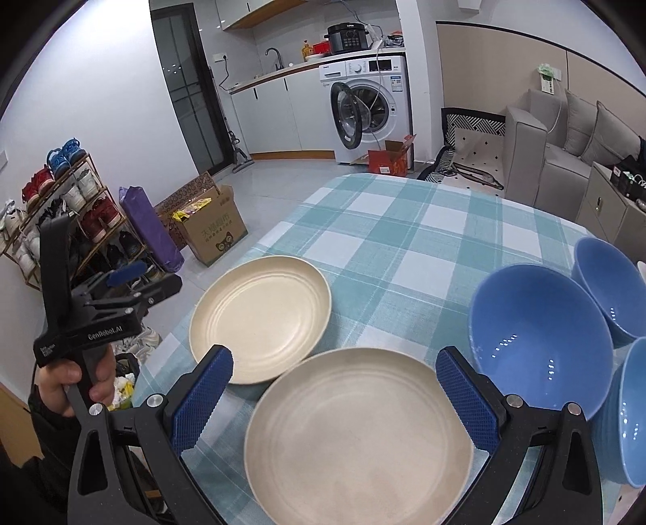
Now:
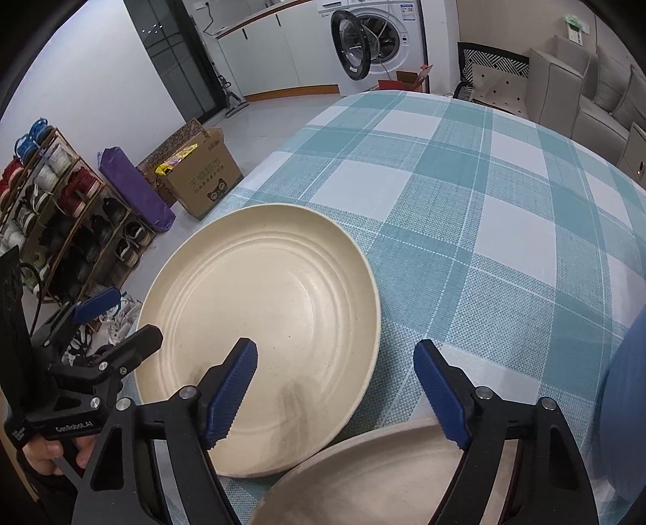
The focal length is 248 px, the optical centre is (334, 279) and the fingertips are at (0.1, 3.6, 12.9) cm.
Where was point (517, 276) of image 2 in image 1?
[418, 293]
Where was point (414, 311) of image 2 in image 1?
[352, 310]
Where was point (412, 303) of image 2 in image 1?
[352, 306]
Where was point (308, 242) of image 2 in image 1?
[300, 277]
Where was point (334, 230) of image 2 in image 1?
[313, 270]
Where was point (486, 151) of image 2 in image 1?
[418, 221]
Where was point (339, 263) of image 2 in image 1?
[315, 286]
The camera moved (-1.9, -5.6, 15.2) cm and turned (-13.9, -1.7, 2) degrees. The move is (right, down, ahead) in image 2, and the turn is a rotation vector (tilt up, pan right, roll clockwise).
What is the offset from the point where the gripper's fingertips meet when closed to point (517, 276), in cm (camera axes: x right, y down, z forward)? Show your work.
Match in image 1: (418, 293)
Lens distortion: too large to triangulate
Depth: about 14.4 cm
Right of the camera: about 13.3 cm
Down from the camera: about -0.2 cm
From the fingertips = (right, down, depth) - fingertips = (13.3, -0.2, 14.4) - (0.1, 3.6, 12.9) = (13.2, -3.8, 1.5) cm
If I closed now, would that point be between the fingertips? no
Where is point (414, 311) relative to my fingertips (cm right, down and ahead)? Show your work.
Match in image 1: (352, 310)
Lens distortion: small
Corrected for the turn = (352, 310) rotated by (13.9, 1.7, -2) degrees = (359, 249)
Parallax in y = 249 - 311 = -62 px
Pixels from centre = 249 - 279 = -30 px
Depth = (focal length * move down - pixels from centre * move ahead) / parallax = (248 * (-5.6) - (-30) * 15.2) / (-62) = (-1388.8 - (-456)) / (-62) = -932.8 / (-62) = 15.0 cm
Right of the camera: about 5.1 cm
Down from the camera: about 2.0 cm
From the fingertips = (right, down, depth) - fingertips = (5.1, 2.0, 15.0) - (0.1, 3.6, 12.9) = (5.0, -1.6, 2.1) cm
If I closed now, would that point be between the fingertips? no
